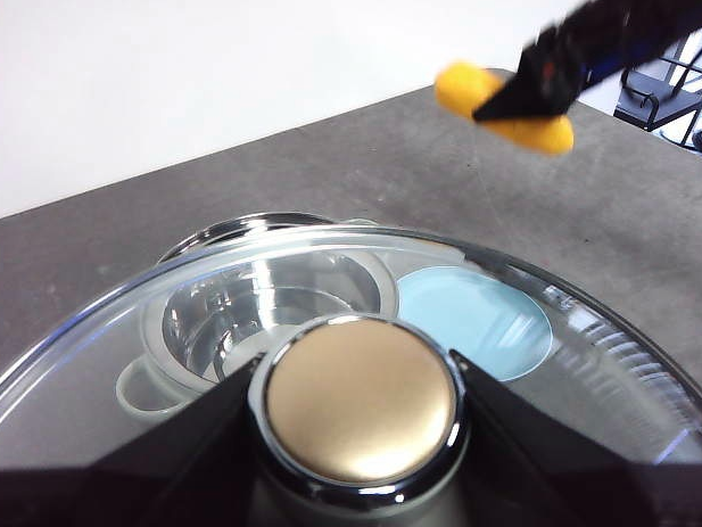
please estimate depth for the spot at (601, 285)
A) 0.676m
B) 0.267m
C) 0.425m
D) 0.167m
A
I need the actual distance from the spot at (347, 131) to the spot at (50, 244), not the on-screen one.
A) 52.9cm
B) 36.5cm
A
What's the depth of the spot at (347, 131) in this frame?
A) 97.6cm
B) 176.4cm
A
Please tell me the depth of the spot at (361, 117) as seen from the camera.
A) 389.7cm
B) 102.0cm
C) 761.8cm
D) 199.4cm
B
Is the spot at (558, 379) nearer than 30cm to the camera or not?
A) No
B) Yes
B
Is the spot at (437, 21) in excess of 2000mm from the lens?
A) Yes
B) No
B
